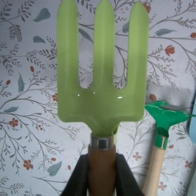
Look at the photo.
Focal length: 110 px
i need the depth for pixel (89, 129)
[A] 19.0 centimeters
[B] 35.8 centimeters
[A] 19.0 centimeters
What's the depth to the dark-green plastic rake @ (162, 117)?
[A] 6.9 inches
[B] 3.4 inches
[A] 6.9 inches
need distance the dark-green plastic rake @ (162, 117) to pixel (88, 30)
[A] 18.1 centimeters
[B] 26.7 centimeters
[A] 18.1 centimeters
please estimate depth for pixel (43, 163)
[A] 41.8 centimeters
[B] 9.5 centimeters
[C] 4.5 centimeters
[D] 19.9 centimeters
[D] 19.9 centimeters
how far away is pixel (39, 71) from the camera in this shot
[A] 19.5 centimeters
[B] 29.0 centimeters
[A] 19.5 centimeters
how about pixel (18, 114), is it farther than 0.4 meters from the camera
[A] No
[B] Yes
[A] No
